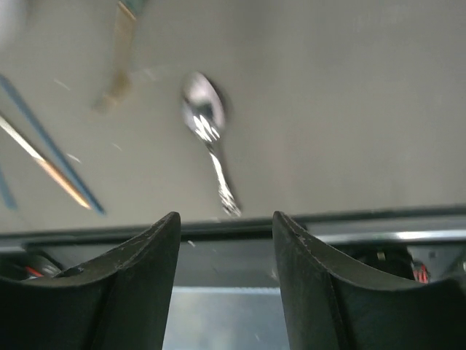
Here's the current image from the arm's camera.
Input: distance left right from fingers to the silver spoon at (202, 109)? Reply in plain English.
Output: Close to 0.020 m to the left.
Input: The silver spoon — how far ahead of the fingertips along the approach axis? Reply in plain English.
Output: Roughly 0.111 m.
